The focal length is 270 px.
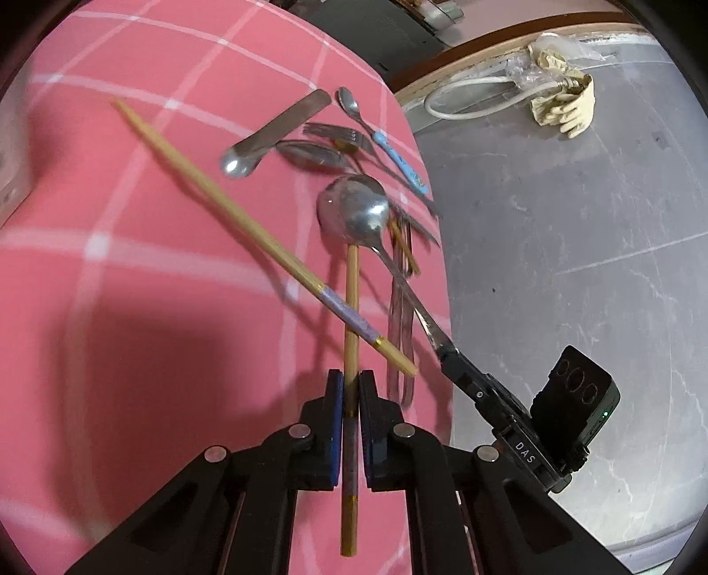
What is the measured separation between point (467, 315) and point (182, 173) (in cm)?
66.2

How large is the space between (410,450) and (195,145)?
172 mm

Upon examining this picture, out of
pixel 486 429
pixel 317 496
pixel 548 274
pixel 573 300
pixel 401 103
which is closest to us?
pixel 317 496

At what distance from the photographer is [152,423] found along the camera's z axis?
0.076 metres

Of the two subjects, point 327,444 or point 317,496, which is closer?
point 327,444

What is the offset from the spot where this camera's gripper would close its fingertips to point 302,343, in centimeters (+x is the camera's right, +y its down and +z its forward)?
(-2.5, -1.7, 1.0)

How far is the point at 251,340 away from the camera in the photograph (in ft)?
0.385

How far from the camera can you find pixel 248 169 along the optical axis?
13.6cm

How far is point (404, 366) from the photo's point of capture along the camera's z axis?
0.467ft

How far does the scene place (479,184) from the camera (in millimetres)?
628

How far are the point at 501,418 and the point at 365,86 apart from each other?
371 mm

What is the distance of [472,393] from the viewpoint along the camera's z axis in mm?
182

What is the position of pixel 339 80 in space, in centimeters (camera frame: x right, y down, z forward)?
(-1.2, -24.8, 21.9)

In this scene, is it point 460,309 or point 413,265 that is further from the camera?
point 460,309

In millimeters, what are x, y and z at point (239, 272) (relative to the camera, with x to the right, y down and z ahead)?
(-51, -16, 117)

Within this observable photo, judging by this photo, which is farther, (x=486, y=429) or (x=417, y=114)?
(x=417, y=114)

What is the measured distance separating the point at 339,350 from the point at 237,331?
64 millimetres

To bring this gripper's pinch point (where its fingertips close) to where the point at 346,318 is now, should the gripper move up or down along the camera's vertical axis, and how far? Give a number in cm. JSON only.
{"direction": "up", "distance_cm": 3.0}

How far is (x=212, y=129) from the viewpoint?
122mm

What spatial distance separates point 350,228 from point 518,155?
701mm

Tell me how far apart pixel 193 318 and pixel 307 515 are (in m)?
0.114

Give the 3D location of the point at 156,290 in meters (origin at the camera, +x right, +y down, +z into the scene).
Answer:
(-0.075, -0.007, 0.086)

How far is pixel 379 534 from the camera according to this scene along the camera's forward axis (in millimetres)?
144

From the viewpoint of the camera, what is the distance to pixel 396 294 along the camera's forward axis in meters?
0.201

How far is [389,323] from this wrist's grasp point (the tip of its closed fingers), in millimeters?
72

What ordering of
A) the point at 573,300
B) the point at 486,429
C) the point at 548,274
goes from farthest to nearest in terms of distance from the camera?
1. the point at 486,429
2. the point at 548,274
3. the point at 573,300

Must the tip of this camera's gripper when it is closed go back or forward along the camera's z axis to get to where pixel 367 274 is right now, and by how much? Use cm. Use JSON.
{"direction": "forward", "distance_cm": 5.3}
